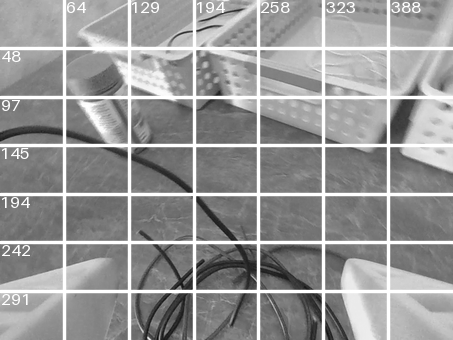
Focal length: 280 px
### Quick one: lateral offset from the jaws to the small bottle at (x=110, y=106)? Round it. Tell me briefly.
Should be 12 cm to the left.

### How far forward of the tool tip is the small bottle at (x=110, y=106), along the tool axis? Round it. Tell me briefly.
About 21 cm.

